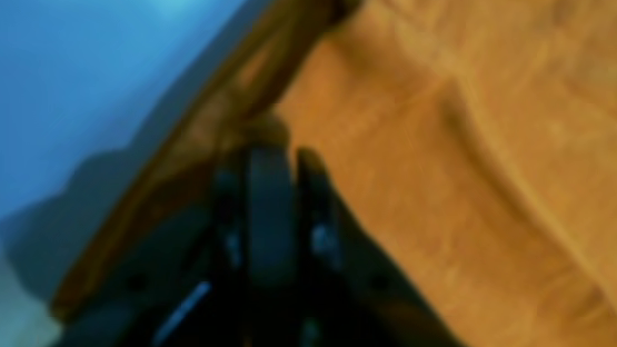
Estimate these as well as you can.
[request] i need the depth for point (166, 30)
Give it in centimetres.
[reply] about 11.6 cm
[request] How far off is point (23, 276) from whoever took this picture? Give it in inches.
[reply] about 4.5 in
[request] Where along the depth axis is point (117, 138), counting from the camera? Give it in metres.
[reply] about 0.117 m
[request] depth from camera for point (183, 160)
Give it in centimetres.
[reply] about 12.0 cm
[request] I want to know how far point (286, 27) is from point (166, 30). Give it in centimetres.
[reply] about 2.3 cm
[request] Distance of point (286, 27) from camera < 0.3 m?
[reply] yes
